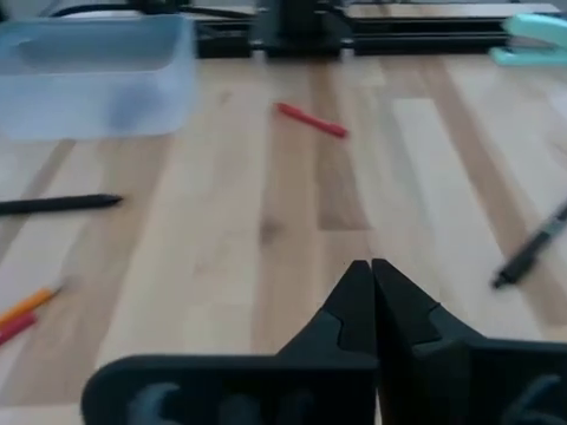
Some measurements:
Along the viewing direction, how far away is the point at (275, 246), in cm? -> 28.0cm.
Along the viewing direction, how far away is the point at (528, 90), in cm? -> 40.3cm.
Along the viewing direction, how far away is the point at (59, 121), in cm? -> 37.2cm.
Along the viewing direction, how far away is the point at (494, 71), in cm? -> 43.4cm.
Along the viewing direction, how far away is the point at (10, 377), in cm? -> 23.1cm.
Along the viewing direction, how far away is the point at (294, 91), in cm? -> 42.6cm.
